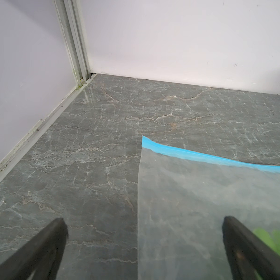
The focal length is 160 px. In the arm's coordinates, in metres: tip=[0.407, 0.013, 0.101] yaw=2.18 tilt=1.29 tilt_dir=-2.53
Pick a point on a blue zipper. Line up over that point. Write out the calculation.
Blue zipper: pixel (224, 161)
Spot straight below the gripper: (139, 264)
Error right in the picture ≈ 0.128 m
Error up in the picture ≈ 0.115 m
Picture right, in the arm's axes = (cos(yaw), sin(yaw)) = (cos(2.18), sin(2.18)) = (-0.572, 0.820)
Picture up, in the arm's axes = (-sin(yaw), cos(yaw)) = (-0.820, -0.572)
Move = error right × picture right + error up × picture up = 0.128 × (-0.572, 0.820) + 0.115 × (-0.820, -0.572) = (-0.168, 0.039) m
Goal = tip + move = (0.407, 0.013) + (-0.168, 0.039) = (0.239, 0.052) m
Distance to move = √((-0.168)² + 0.039²) = 0.172 m
Lined up before the move (within 0.02 m)? 0.172 ≥ 0.02, so no
